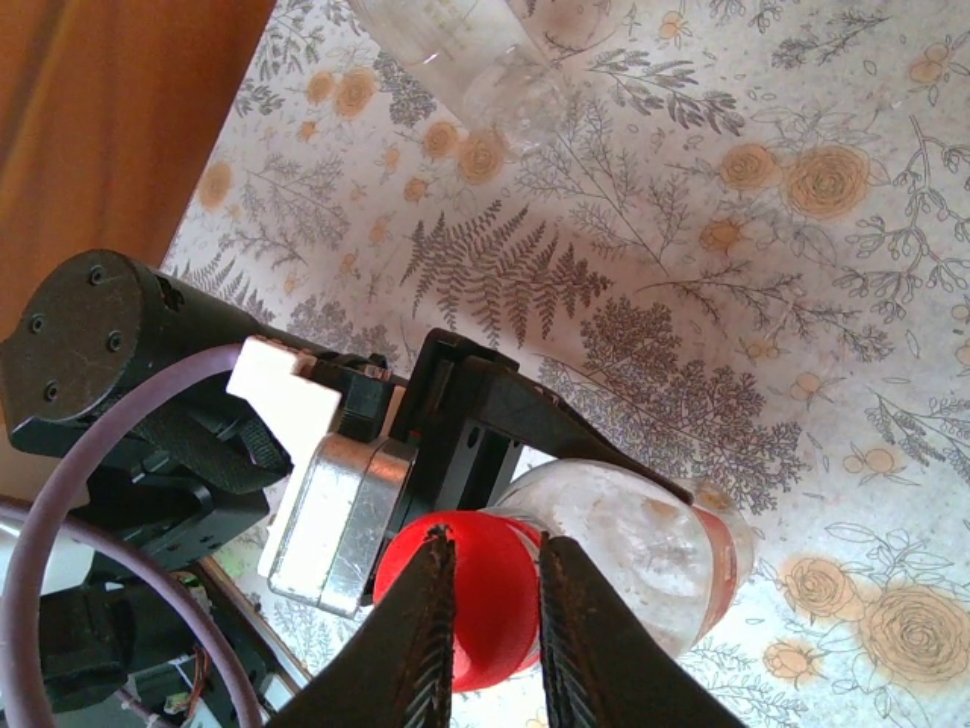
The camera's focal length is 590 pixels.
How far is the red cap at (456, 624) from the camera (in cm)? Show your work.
Actual size ≈ 2.8 cm
Endpoints: (455, 692), (458, 511)
Apparent size = √((458 - 455)² + (692 - 511)²) = 181 px
Distance = focal length · actual size / apparent size = 590 · 2.8 / 181 = 9.1 cm
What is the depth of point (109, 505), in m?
0.218
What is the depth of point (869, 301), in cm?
28.7
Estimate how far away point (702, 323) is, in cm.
32.4
